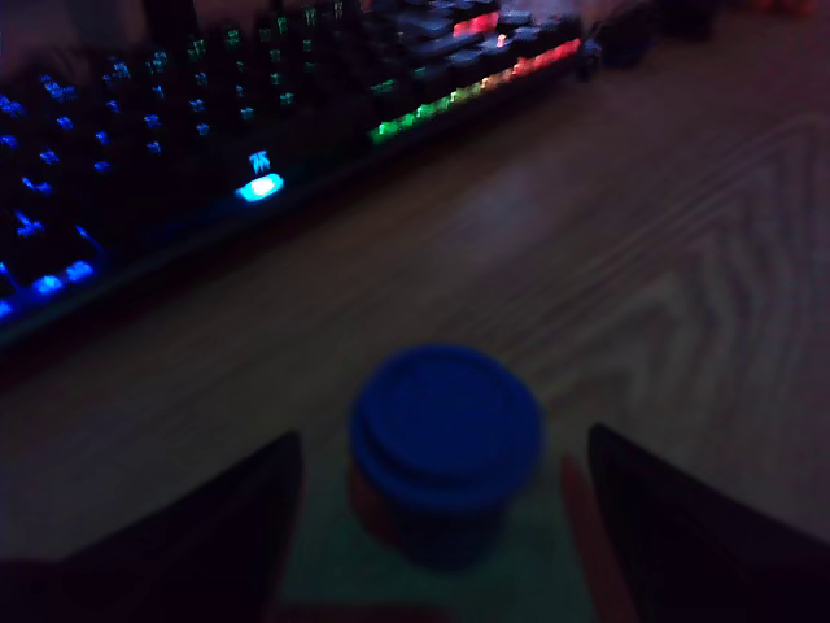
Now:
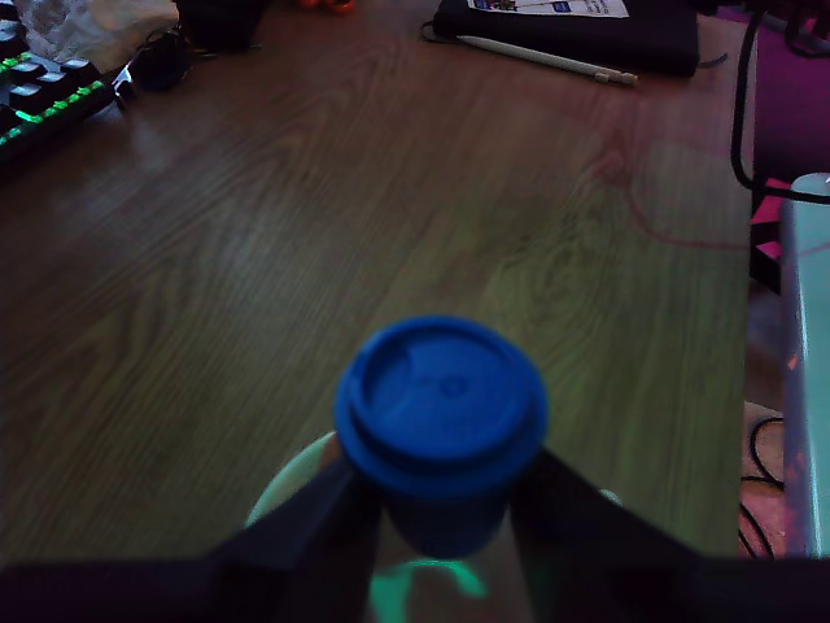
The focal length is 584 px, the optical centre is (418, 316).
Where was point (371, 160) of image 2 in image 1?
out of view
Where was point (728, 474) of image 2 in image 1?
out of view
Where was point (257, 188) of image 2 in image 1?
[796, 163]
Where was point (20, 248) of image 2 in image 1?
[517, 193]
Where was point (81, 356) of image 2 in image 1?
[646, 319]
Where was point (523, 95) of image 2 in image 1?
out of view
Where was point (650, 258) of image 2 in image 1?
out of view
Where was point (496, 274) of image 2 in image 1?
out of view
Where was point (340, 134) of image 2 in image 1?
out of view
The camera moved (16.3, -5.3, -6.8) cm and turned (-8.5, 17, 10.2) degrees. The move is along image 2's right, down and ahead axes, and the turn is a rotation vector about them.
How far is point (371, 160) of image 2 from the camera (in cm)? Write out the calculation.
In image 1: out of view, so can't triangulate
Depth ~ 37.0 cm
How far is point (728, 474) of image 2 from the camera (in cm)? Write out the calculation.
In image 1: out of view, so can't triangulate
Depth ~ 24.1 cm
